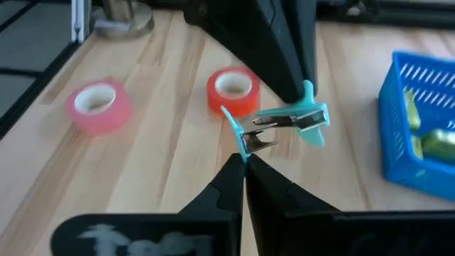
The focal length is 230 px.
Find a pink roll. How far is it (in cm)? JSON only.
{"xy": [98, 104], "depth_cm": 26.3}
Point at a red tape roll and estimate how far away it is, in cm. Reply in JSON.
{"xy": [232, 84], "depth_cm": 28.7}
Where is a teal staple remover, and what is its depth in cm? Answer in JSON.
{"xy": [303, 116], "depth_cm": 10.2}
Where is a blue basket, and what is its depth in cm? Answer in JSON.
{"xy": [421, 73], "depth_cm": 26.5}
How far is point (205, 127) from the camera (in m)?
0.260
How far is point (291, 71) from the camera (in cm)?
9.6
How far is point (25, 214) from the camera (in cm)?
19.9
